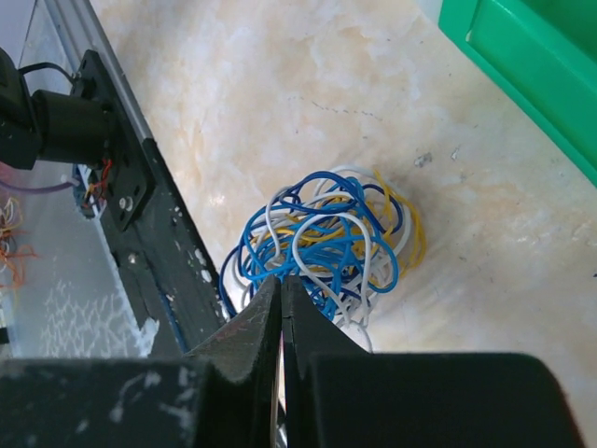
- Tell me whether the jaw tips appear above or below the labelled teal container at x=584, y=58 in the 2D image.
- In the 2D image, the jaw tips are below the labelled teal container at x=584, y=58.
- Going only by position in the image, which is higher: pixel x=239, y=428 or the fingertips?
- In the image, the fingertips appear higher than pixel x=239, y=428.
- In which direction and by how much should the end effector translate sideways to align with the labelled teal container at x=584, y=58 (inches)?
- It comes to 3.4 in right.
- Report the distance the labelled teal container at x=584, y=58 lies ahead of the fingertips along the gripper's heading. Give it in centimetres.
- Something like 2.7 cm.
